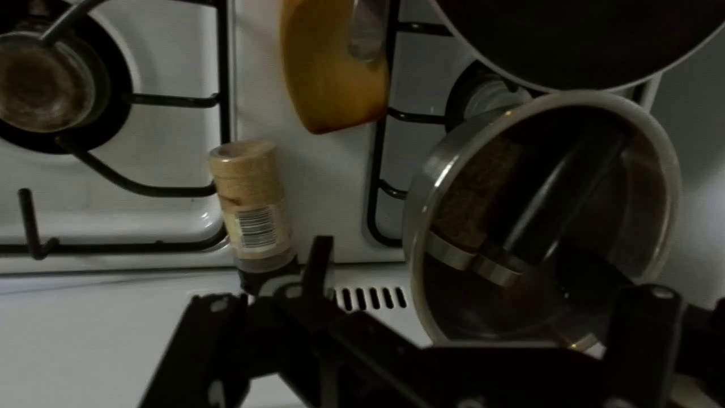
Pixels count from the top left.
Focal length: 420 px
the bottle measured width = 41 mm
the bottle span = 91 mm
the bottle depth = 266 mm
